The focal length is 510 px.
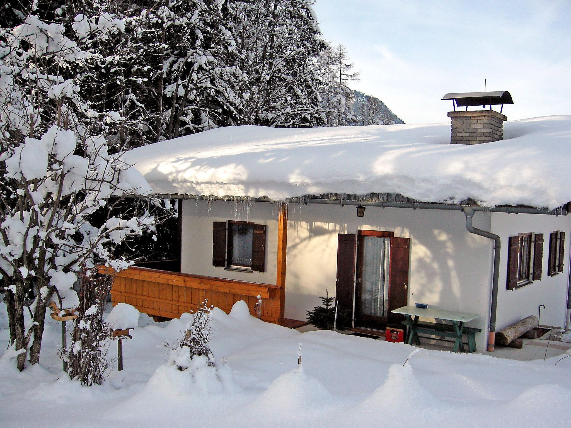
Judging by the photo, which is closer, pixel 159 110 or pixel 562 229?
pixel 562 229

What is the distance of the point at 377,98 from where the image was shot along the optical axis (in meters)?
35.2

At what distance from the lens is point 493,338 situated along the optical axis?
24.4 ft

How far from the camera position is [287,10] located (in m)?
18.9

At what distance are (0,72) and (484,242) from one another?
23.5 ft

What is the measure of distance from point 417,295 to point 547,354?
198cm

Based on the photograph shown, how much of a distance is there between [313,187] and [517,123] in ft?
16.2

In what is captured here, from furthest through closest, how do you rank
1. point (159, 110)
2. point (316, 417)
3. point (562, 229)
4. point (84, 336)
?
point (159, 110) → point (562, 229) → point (84, 336) → point (316, 417)

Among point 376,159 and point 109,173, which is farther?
point 376,159

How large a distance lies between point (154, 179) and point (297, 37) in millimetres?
12263

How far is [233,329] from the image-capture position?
746 centimetres

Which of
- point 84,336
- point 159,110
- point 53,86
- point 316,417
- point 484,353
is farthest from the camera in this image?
point 159,110

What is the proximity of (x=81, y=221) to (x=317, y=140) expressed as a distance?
489 cm

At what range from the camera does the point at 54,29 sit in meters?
7.55

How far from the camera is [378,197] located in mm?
6629

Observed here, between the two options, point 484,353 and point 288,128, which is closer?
point 484,353

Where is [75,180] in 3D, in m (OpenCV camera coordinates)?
(-2.29, -0.37, 5.51)

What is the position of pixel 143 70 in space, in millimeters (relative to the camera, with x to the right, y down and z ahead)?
(-4220, -4262, 15000)

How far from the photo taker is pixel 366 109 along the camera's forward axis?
3475 centimetres

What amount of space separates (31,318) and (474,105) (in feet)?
23.2

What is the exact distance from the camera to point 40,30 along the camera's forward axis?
7.38m

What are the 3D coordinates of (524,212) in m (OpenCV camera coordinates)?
(2.73, -0.01, 5.77)

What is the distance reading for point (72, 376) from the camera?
16.8 feet
